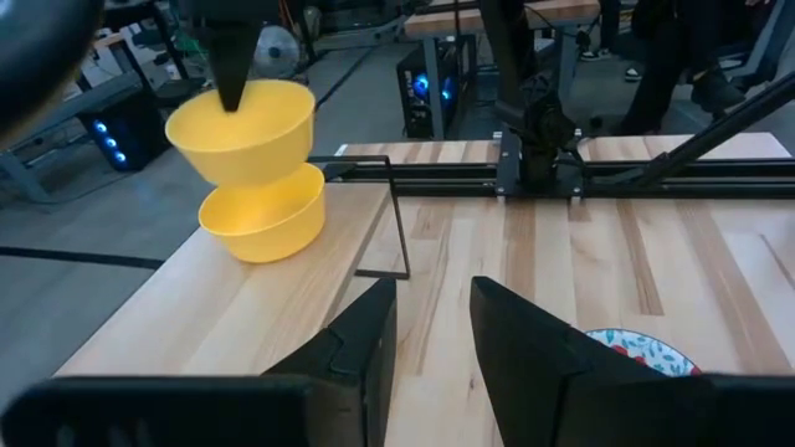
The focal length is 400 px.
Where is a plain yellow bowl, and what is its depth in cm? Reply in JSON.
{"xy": [266, 126], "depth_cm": 37.8}
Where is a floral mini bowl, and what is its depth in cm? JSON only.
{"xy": [636, 345], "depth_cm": 35.0}
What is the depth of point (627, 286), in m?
0.460
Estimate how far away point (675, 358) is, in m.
0.337
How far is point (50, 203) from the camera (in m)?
2.769
